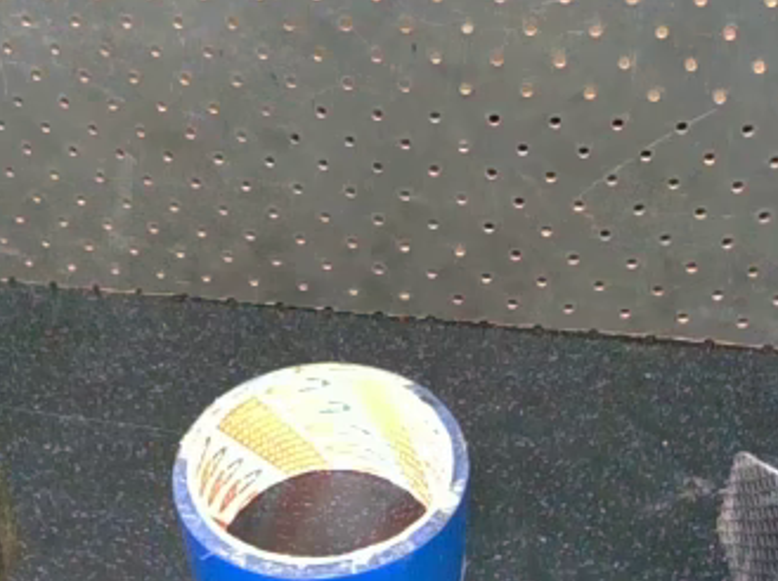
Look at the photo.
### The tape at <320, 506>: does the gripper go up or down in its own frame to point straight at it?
Down.

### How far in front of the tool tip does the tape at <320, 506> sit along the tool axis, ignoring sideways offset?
13.3 centimeters.

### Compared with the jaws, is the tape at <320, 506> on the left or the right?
Left.

